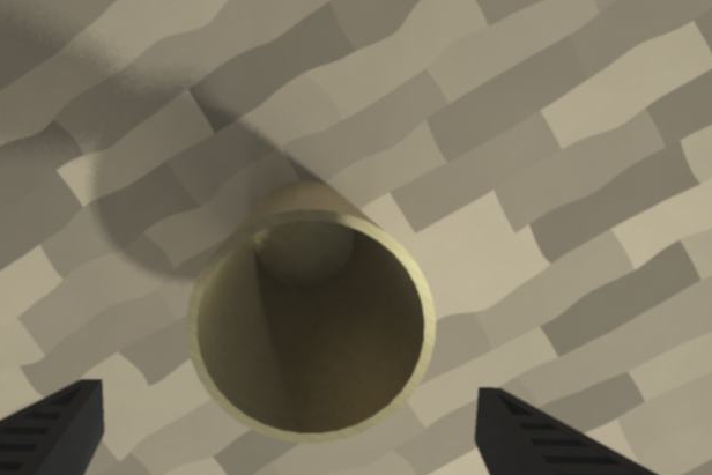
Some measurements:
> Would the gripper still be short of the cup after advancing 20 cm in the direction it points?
no
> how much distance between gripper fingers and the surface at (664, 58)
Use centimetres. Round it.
Close to 22 cm.
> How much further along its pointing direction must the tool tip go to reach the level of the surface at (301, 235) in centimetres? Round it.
About 15 cm along the axis.
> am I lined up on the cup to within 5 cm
yes
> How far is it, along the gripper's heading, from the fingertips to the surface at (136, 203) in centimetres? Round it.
Roughly 15 cm ahead of the tips.
